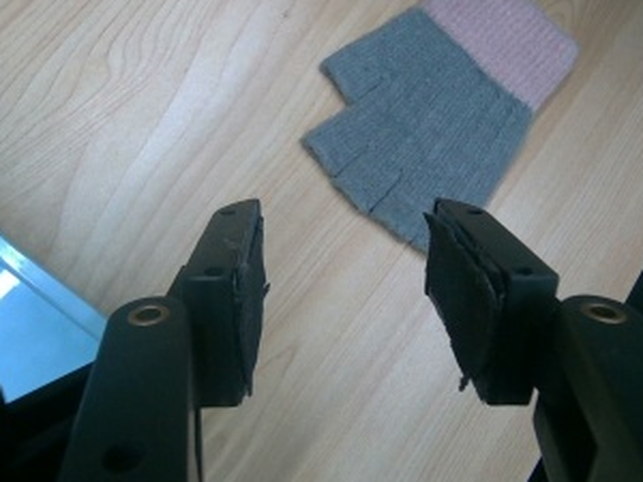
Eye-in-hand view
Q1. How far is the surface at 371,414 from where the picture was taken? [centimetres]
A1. 21.1 cm

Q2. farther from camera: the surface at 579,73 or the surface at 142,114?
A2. the surface at 579,73

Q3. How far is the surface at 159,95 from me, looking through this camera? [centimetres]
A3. 22.6 cm

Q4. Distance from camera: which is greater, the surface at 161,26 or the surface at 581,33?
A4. the surface at 581,33

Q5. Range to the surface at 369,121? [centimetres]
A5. 24.0 cm

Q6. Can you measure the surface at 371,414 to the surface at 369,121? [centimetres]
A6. 14.3 cm

